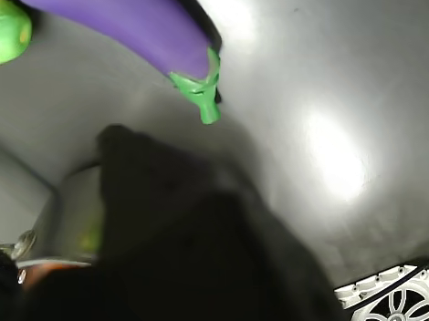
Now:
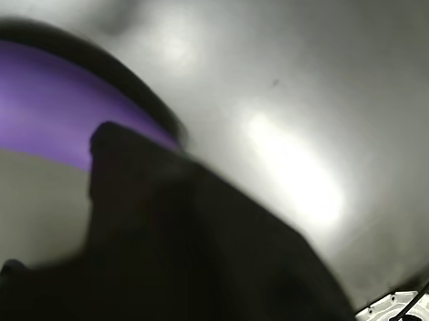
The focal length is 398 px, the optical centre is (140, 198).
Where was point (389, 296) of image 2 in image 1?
[397, 268]
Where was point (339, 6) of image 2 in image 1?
out of view
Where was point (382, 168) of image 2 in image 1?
[393, 113]
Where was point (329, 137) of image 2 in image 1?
[343, 68]
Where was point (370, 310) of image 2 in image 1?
[377, 278]
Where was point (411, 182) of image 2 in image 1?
[421, 138]
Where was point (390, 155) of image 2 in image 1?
[400, 101]
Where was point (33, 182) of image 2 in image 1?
[90, 65]
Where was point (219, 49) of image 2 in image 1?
out of view
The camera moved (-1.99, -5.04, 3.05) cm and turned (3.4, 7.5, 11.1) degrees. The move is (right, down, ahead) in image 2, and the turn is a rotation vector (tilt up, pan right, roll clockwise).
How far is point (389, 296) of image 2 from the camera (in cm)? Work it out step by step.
Same point in image 1: (397, 268)
Lens distortion: too large to triangulate
Estimated depth ≈ 28.9 cm
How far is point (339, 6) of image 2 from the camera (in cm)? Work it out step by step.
Same point in image 1: out of view, so can't triangulate
Estimated depth ≈ 12.8 cm
